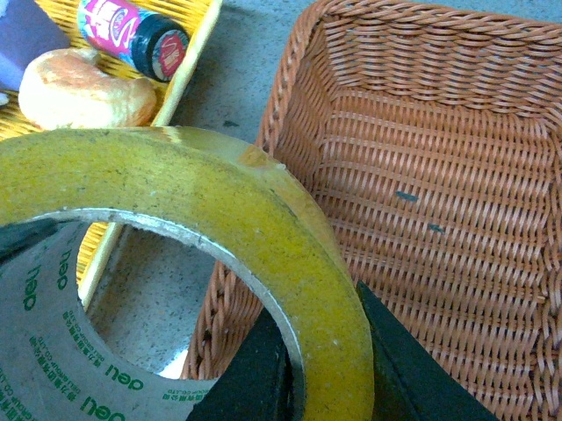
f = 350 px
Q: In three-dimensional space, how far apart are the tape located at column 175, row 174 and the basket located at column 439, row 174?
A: around 23.7cm
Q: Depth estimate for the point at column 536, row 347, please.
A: around 22.3cm
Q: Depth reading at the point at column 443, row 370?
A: around 6.6cm
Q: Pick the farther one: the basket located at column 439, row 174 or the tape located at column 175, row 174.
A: the basket
